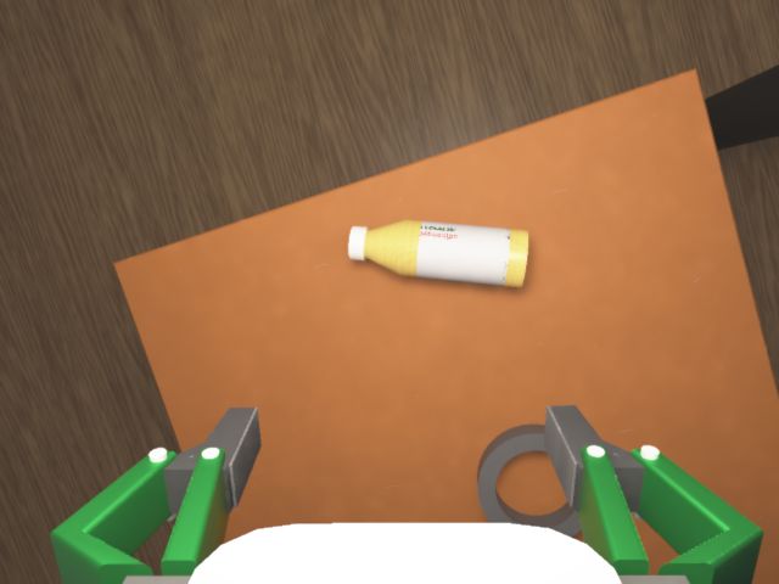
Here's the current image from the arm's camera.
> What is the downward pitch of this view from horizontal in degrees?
roughly 79 degrees
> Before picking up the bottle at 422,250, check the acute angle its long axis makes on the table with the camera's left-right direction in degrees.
roughly 5 degrees
